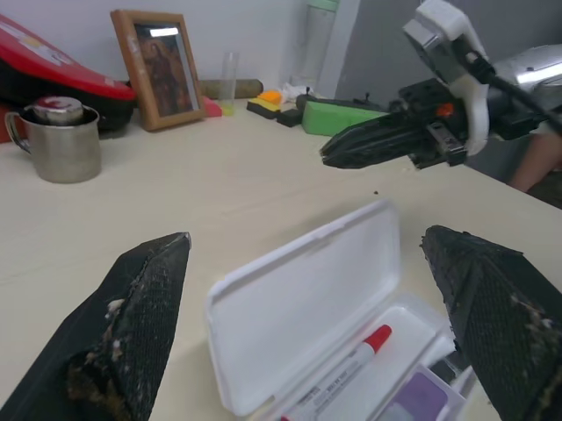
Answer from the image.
### Along the viewing direction, how far away is the spot at pixel <555, 301>?
Options: 62 millimetres | 38 millimetres
62 millimetres

### For the log: distance between the spot at pixel <154, 314> and the spot at pixel <303, 25>?
Options: 3708 millimetres | 916 millimetres | 7458 millimetres | 1843 millimetres
916 millimetres

### Relative to the camera, is the spot at pixel <95, 89> nearer than the spot at pixel <154, 314>?
Options: No | Yes
No

### Depth check: which is nearer the camera, the spot at pixel <221, 91> or the spot at pixel <120, 406>?
Options: the spot at pixel <120, 406> | the spot at pixel <221, 91>
the spot at pixel <120, 406>

### Find the depth of the spot at pixel <451, 258>.
Options: 56 millimetres | 36 millimetres | 88 millimetres
88 millimetres

### Length of the straight line joining the spot at pixel <451, 258> and the spot at pixel <555, 301>?
Options: 27 millimetres | 38 millimetres
27 millimetres

### Let me know whether the spot at pixel <303, 25> is farther from the camera than 1500 millimetres.
Options: No | Yes
No

### Can you estimate how far the spot at pixel <95, 89> is from the spot at pixel <120, 406>?
Options: 256 millimetres | 993 millimetres | 504 millimetres
504 millimetres

